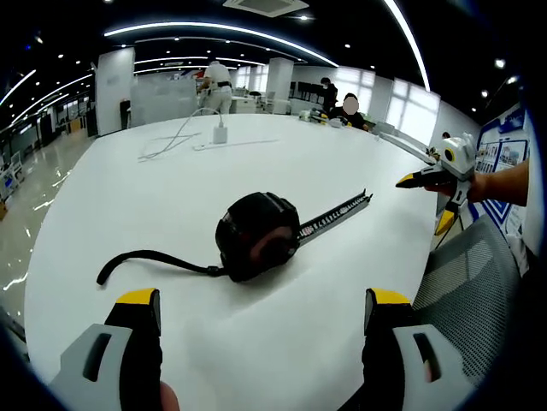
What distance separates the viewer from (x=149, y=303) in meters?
0.066

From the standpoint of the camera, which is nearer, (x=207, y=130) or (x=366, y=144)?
(x=207, y=130)

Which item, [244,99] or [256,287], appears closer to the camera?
[256,287]

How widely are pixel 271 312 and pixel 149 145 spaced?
60.7 centimetres

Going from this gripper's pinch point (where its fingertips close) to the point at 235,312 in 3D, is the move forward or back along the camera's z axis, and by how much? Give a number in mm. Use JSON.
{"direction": "forward", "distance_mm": 38}

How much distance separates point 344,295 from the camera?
180 mm

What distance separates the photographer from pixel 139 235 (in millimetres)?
204

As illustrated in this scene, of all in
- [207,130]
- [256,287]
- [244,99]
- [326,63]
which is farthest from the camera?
[326,63]

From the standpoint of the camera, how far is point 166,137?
1.821 ft

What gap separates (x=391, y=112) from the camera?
3.650 metres

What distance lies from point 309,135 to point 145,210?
760 mm

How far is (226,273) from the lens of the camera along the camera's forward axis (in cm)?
18.5

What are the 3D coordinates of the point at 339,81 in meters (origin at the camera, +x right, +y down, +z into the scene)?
(2.299, -4.074, 4.472)

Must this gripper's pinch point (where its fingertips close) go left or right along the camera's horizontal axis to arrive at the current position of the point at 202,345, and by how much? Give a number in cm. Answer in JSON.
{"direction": "left", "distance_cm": 6.3}

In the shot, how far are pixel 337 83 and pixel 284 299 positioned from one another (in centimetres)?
645.0

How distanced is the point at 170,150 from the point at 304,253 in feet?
1.522

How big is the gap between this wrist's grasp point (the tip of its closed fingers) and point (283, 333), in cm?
6.6

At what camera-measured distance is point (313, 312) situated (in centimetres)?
16.1

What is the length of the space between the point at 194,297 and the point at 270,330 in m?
0.082

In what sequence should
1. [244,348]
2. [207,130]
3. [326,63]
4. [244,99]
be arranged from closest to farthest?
[244,348], [207,130], [244,99], [326,63]

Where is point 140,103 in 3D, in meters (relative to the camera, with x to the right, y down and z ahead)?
(-0.729, -0.596, 0.705)

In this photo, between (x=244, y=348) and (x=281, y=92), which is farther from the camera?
(x=281, y=92)

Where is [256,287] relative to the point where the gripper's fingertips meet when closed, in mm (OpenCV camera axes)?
(-16, 26, 64)

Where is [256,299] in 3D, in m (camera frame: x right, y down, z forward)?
(-0.012, 0.093, 0.168)

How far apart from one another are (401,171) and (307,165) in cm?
53.2

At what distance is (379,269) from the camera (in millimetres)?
215

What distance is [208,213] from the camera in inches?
10.38
